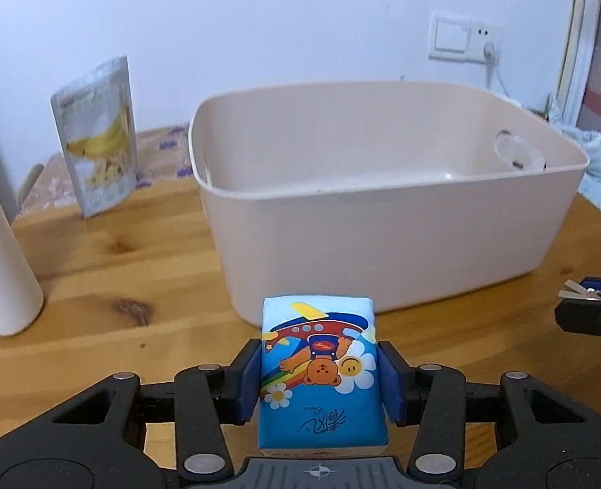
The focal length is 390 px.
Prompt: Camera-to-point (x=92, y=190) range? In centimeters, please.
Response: 38.7

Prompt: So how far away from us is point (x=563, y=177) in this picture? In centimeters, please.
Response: 22.1

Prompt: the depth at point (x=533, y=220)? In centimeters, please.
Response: 24.4

